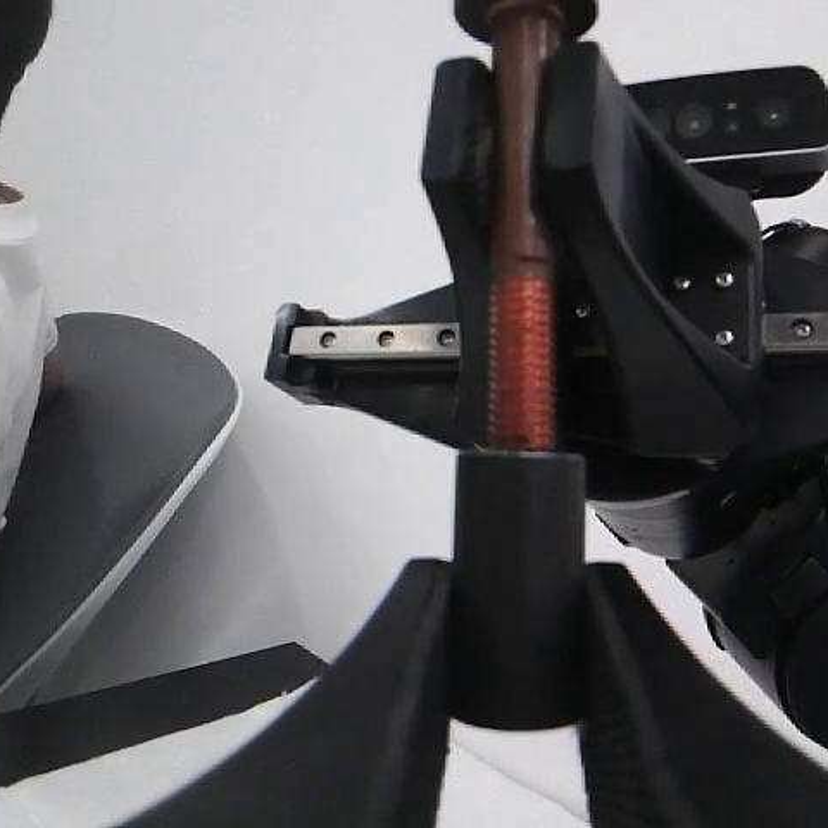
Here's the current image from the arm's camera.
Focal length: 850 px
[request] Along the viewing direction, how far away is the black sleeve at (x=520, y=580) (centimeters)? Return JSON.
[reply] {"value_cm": 10.4}
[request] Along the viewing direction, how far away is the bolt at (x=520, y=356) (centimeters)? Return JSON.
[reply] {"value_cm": 11.2}
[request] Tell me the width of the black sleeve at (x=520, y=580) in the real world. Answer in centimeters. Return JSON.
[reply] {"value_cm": 1.7}
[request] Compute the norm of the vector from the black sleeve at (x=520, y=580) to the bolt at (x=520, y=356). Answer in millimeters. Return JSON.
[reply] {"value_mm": 29}
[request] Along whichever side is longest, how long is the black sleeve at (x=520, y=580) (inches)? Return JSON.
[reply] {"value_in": 1.3}
